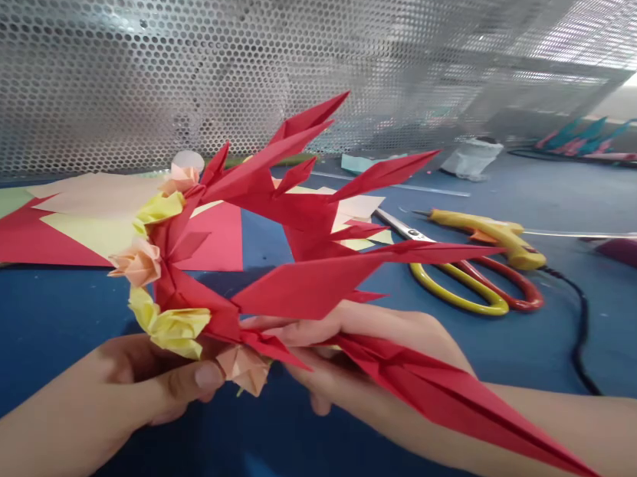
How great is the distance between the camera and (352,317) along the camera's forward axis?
0.123 metres

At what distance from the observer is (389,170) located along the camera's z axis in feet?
0.584

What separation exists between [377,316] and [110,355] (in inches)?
5.40

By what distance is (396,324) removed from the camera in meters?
0.126

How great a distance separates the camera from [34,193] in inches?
9.41

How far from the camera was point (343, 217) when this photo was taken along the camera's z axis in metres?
0.389

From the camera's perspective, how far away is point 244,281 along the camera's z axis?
0.773 feet

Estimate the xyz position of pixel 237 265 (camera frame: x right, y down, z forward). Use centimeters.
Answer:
(-8.4, 3.9, 25.2)

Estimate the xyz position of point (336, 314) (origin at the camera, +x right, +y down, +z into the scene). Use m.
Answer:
(0.007, 0.045, 0.123)

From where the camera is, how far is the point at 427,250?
0.170 metres

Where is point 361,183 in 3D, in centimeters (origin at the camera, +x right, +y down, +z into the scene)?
(2.8, -5.0, 18.5)

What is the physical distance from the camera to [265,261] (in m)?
0.269

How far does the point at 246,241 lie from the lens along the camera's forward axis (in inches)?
11.17
